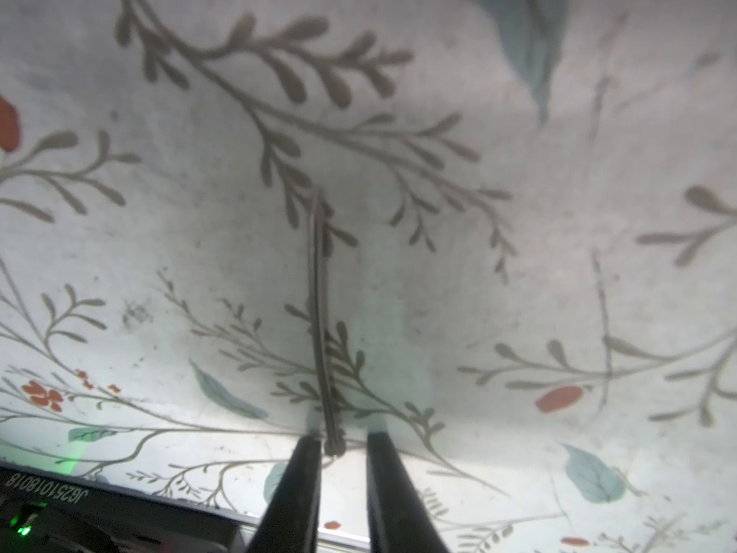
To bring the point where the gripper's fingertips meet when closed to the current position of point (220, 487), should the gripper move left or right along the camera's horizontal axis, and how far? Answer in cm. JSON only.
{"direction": "left", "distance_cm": 5.1}

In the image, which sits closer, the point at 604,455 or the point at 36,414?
the point at 604,455

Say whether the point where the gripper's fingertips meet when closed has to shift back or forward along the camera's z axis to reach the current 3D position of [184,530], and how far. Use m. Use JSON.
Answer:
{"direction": "forward", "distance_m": 0.035}

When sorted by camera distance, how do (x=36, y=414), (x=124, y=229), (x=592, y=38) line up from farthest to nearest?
(x=36, y=414) > (x=124, y=229) > (x=592, y=38)

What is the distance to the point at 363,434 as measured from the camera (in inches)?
3.63

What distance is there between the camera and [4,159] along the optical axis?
0.058 meters

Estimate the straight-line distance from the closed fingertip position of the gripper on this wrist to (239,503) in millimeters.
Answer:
68

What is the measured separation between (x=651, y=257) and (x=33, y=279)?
13.8 cm

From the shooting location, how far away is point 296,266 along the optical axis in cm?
6.5

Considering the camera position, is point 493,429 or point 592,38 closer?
point 592,38

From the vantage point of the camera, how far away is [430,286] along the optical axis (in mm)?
65

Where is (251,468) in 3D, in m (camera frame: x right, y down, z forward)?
(-0.043, 0.066, 0.111)

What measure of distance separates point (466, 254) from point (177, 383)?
0.292ft

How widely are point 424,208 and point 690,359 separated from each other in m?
0.062

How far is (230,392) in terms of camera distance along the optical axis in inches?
3.52

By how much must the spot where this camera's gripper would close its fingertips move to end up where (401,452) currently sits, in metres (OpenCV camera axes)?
(0.019, -0.001, 0.000)

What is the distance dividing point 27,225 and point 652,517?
0.182 metres

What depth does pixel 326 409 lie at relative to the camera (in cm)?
8.8

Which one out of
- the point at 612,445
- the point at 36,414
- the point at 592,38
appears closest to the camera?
the point at 592,38

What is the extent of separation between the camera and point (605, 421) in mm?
80

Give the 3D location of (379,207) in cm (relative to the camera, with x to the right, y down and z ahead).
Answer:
(0.2, -1.2, 5.8)

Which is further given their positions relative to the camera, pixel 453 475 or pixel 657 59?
pixel 453 475

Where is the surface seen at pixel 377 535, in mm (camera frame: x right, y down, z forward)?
(2, 58, 75)

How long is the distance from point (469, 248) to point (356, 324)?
0.029 meters

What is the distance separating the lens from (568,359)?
7.1 centimetres

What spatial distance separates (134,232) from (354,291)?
0.050m

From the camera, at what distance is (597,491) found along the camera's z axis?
0.095 m
